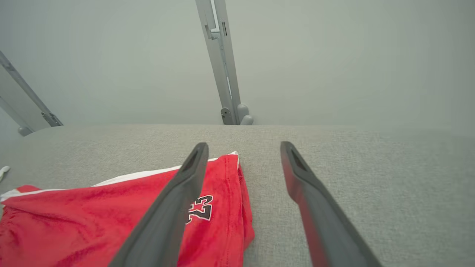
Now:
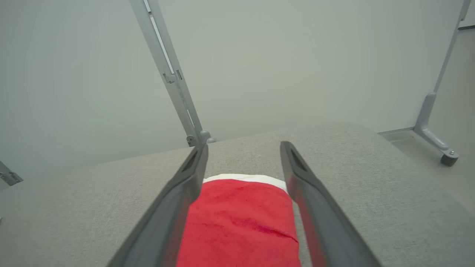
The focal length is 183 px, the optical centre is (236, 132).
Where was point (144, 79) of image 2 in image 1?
[182, 30]
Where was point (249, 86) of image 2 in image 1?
[313, 57]
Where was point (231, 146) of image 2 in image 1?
[280, 138]
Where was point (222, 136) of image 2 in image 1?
[262, 115]
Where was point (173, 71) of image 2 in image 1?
[218, 23]
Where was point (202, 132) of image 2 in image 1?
[239, 106]
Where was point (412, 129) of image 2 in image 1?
out of view
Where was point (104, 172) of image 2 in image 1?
[117, 138]
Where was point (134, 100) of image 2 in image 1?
[169, 55]
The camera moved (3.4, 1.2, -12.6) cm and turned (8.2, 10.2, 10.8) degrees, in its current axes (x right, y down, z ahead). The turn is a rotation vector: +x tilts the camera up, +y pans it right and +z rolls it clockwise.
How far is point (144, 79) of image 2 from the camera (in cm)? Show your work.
Match in image 1: (182, 30)
Lens distortion: small
With the camera's turn undone = (182, 30) rotated by (-8.2, -10.2, -10.8) degrees = (133, 70)
Parallax in x = 133 − 144 = -11 px
Pixels from centre = 133 − 236 = -103 px
Depth = (focal length × move right − pixels from centre × move ahead) ÷ parallax = (183 × 3.4 − (-103) × (-12.6)) ÷ (-11) = (622.2 − 1297.8) ÷ (-11) = -675.6 ÷ (-11) = 61.4 cm
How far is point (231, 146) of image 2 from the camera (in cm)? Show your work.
Match in image 1: (280, 138)
Lens distortion: small
With the camera's turn undone = (280, 138) rotated by (-8.2, -10.2, -10.8) degrees = (250, 159)
Parallax in x = 250 − 231 = 19 px
Pixels from centre = 250 − 236 = 14 px
Depth = (focal length × move right − pixels from centre × move ahead) ÷ parallax = (183 × 3.4 − 14 × (-12.6)) ÷ 19 = (622.2 − (-176.4)) ÷ 19 = 798.6 ÷ 19 = 42.0 cm
